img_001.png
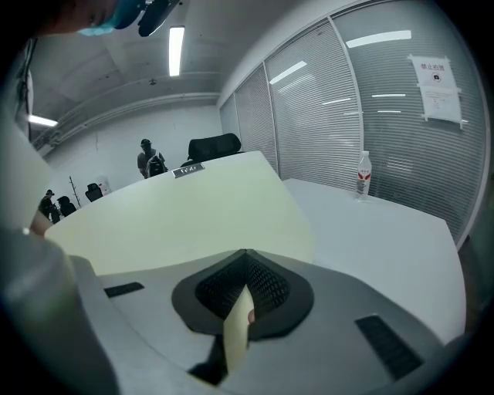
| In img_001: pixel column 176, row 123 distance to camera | 256 centimeters |
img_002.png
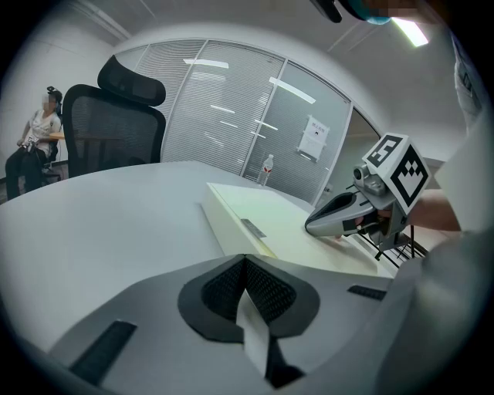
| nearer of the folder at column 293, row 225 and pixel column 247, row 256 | pixel column 247, row 256 |
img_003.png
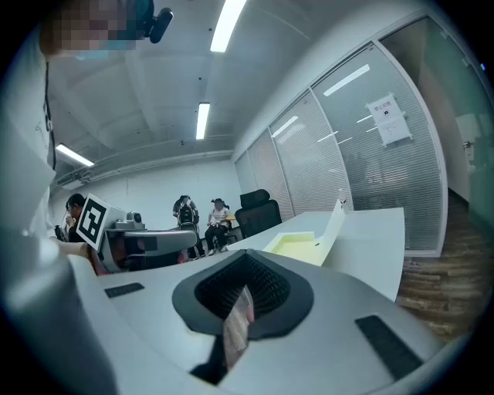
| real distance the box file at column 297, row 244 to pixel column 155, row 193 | 399 centimeters |
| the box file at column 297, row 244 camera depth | 63 centimeters |
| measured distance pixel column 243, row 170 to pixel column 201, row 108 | 210 centimeters |
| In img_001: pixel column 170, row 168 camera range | 277 centimeters |
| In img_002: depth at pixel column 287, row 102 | 108 centimeters |
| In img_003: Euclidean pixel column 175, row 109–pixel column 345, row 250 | 365 centimeters |
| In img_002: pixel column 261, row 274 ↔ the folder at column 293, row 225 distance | 13 centimeters |
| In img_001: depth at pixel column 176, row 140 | 268 centimeters |
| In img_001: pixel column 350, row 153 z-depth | 78 centimeters |
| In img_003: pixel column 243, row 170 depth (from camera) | 354 centimeters |
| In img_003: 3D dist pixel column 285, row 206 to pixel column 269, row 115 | 185 centimeters |
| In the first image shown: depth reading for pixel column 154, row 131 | 235 centimeters |
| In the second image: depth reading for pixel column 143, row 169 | 32 centimeters |
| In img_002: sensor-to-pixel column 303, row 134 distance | 119 centimeters |
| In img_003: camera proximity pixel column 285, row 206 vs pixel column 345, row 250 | pixel column 345, row 250 |
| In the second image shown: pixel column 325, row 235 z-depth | 15 centimeters |
